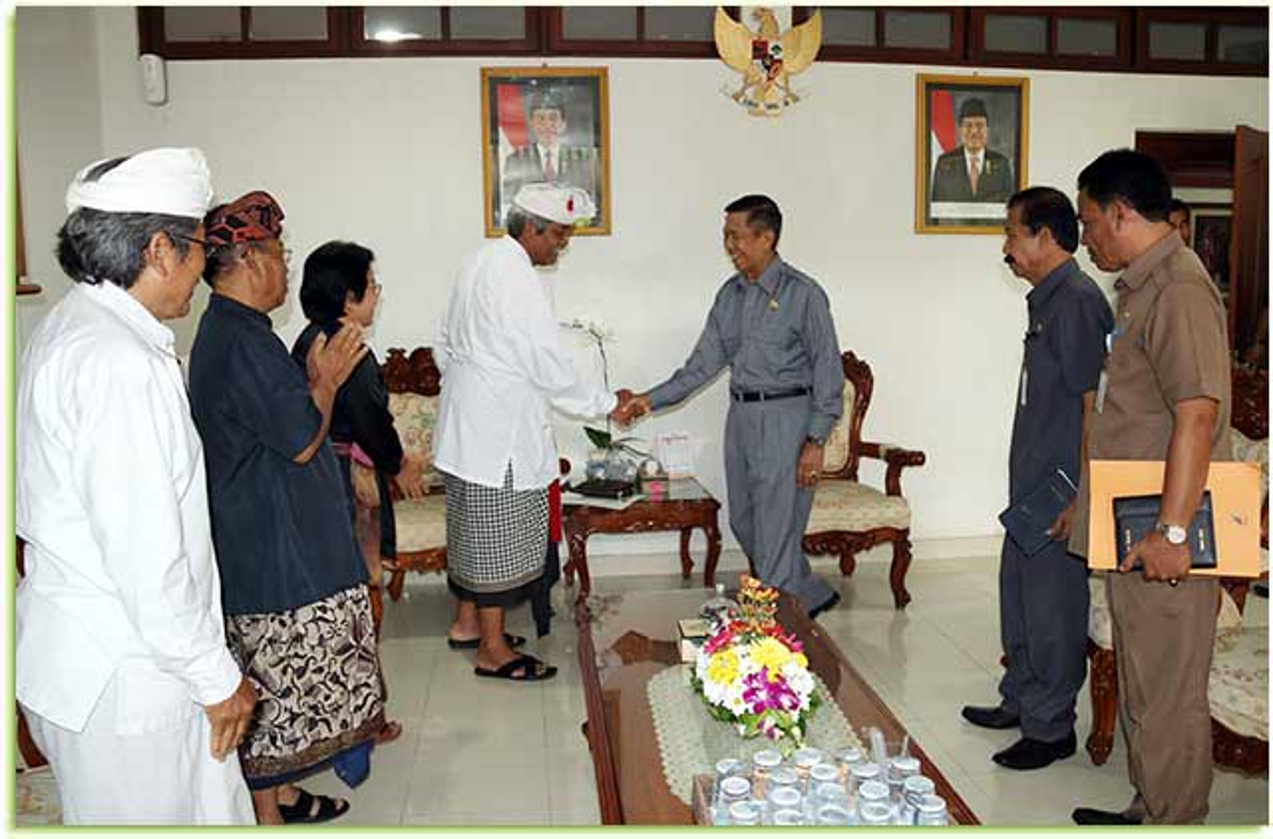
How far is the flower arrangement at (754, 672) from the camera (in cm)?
213.9
